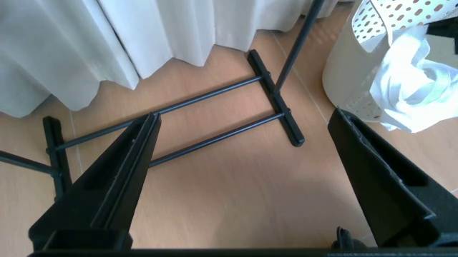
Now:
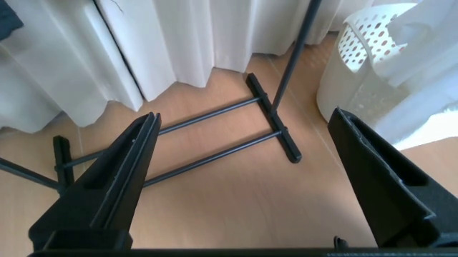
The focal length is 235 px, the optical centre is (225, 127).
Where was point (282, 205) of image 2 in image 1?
[283, 190]
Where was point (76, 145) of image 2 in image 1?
[67, 126]
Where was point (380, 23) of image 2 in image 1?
out of view
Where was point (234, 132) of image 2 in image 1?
[234, 113]
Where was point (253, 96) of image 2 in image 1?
[255, 75]
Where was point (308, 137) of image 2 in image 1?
[312, 119]
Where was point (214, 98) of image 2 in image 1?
[213, 76]
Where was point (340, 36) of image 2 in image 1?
[355, 9]
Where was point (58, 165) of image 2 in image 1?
[49, 147]
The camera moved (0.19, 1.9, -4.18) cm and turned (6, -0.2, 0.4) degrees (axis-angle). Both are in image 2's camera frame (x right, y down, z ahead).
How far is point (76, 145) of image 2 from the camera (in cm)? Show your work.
Same point in image 1: (67, 126)
Lens distortion: small
Without the rotation = (67, 126) rotated by (-6, 0.2, -0.4) degrees = (67, 152)
Shift in x = 67 - 76 = -9 px, too small to triangulate
Depth by eye ≈ 81.9 cm
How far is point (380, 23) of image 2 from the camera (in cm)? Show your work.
Same point in image 1: out of view, so can't triangulate
Depth by eye ≈ 79.0 cm
